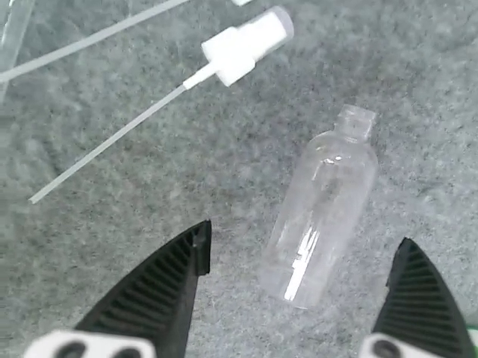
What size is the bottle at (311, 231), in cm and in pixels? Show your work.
Physical size ≈ 13.7 cm
Endpoints: (284, 300), (362, 109)
Apparent size = √((362 - 284)² + (300 - 109)²) = 206 px
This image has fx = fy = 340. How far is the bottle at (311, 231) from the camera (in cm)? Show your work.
Distance from the camera = focal length · physical size / apparent size = 340 · 13.7 / 206 = 22.6 cm
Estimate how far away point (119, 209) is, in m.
0.19
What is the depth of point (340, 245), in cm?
23.1
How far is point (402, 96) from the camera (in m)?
0.21
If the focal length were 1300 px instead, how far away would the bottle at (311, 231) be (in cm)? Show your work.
Distance from the camera = focal length · physical size / apparent size = 1300 · 13.7 / 206 = 86.5 cm
